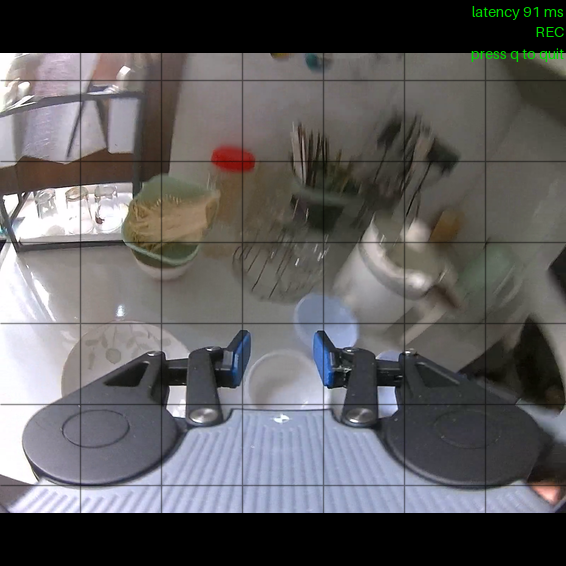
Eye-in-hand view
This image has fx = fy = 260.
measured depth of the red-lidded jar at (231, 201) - 48cm
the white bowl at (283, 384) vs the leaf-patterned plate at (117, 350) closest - the leaf-patterned plate
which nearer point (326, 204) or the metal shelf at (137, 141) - the metal shelf at (137, 141)
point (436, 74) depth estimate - 47cm
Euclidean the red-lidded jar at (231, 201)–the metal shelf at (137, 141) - 21cm
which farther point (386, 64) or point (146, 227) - point (386, 64)
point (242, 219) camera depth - 49cm
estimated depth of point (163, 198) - 39cm
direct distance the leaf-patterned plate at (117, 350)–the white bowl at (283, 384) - 25cm
